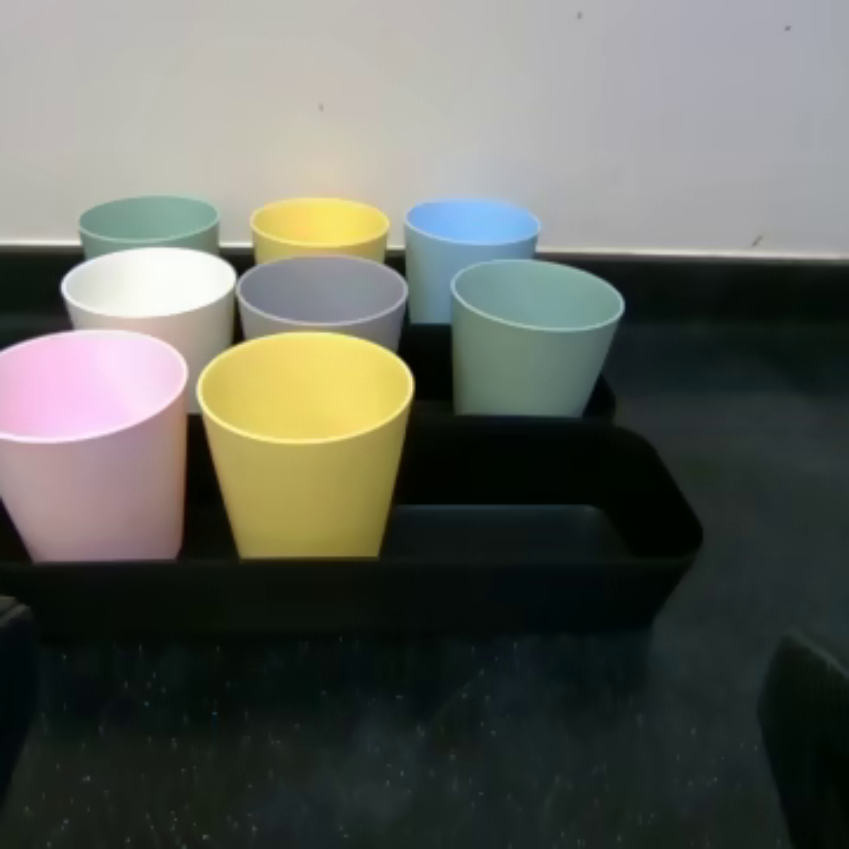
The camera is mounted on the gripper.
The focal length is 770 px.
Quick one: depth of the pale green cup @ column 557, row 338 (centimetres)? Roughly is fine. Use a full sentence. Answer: The z-distance from the camera to the pale green cup @ column 557, row 338 is 31 cm.
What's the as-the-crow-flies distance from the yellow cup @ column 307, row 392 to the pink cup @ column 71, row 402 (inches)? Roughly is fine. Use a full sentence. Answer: The straight-line distance between the yellow cup @ column 307, row 392 and the pink cup @ column 71, row 402 is 3 in.
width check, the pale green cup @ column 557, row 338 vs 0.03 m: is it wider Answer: yes
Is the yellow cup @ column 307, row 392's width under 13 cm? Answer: yes
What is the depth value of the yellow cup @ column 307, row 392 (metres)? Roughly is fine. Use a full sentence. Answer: Along the camera's viewing axis, the yellow cup @ column 307, row 392 is 0.30 m out.
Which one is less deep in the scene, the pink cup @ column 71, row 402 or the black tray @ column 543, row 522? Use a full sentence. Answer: Looking at the pink cup @ column 71, row 402 and the black tray @ column 543, row 522, the camera sits closer to the pink cup.
